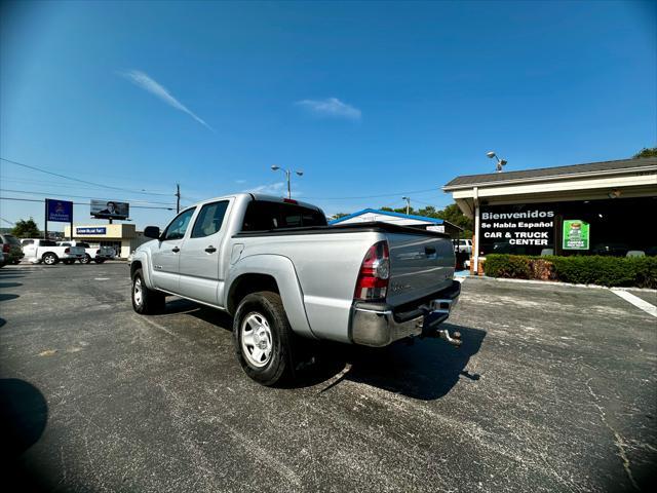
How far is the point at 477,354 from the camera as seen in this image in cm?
387

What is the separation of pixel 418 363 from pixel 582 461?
1705 mm

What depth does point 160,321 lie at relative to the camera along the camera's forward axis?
201 inches

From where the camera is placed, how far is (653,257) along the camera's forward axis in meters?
10.2

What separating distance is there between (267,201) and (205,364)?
2.12 meters

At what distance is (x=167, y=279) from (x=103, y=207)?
47.8 meters

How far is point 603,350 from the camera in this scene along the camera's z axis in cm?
419

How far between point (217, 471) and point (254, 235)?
6.71 feet

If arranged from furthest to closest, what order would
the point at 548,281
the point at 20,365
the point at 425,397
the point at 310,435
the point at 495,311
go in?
the point at 548,281, the point at 495,311, the point at 20,365, the point at 425,397, the point at 310,435

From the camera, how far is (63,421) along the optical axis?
2.27 metres

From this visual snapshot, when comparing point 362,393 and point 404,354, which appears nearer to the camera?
point 362,393

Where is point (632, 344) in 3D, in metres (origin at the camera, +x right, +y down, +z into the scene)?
(4.65, 1.50, 4.47)

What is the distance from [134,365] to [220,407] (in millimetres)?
1523

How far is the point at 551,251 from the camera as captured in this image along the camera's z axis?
44.0 feet

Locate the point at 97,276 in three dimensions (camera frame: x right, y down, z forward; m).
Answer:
(-10.30, 1.35, 13.02)

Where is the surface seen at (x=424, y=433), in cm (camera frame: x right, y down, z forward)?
(72, 140, 219)

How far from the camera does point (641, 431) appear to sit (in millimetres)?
2314

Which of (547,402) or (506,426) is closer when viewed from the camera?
(506,426)

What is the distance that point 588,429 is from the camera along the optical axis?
7.66 ft

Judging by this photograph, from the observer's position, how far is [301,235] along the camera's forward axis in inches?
105

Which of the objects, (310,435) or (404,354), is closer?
(310,435)

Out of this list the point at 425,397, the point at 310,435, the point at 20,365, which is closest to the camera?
the point at 310,435

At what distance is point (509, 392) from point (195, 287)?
3844 millimetres
